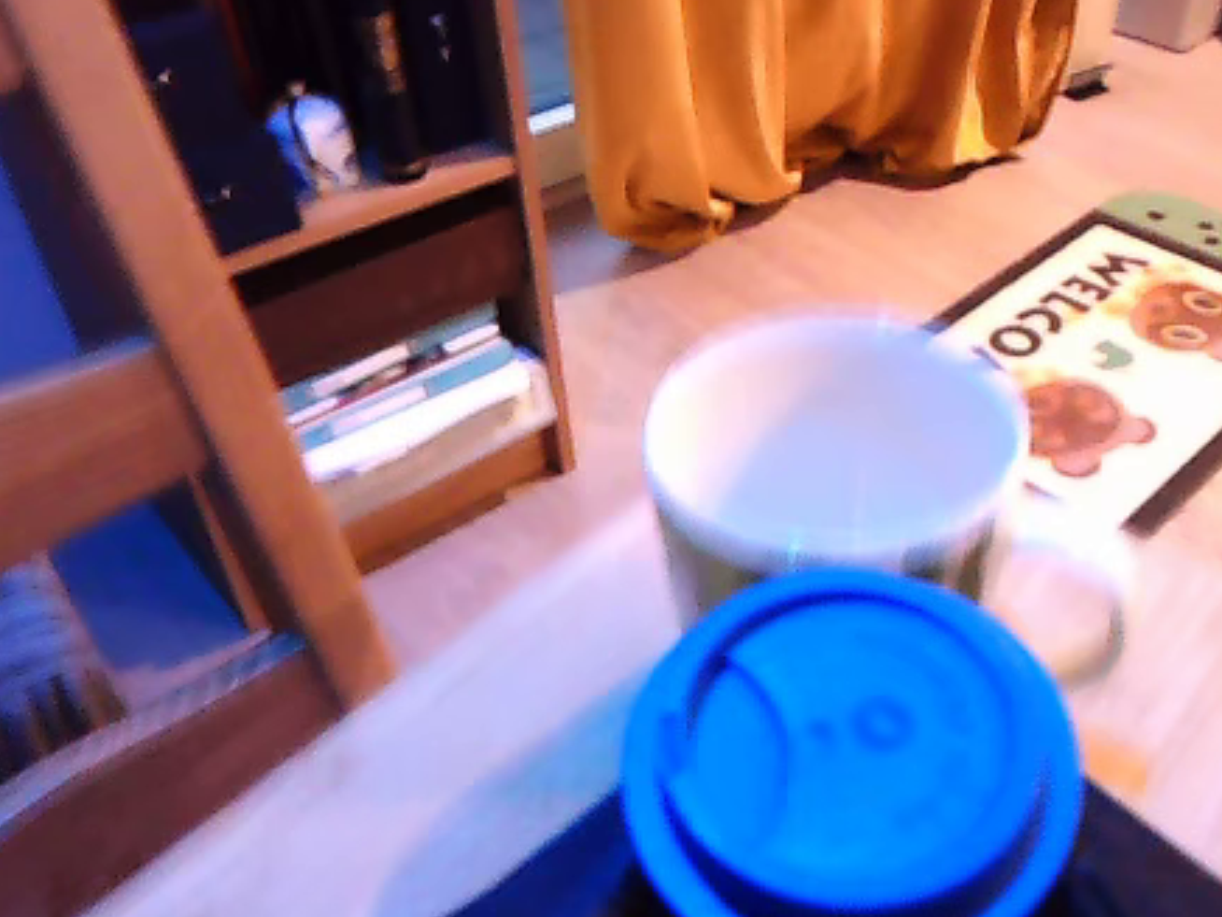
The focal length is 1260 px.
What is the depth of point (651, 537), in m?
0.36
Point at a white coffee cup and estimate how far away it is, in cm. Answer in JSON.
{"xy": [831, 458], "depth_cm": 31.9}
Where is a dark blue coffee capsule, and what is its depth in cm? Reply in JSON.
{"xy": [853, 766], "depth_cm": 9.7}
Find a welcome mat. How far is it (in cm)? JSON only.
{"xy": [1136, 335], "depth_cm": 173.6}
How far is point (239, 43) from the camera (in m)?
1.08
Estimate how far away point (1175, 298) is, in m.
1.81
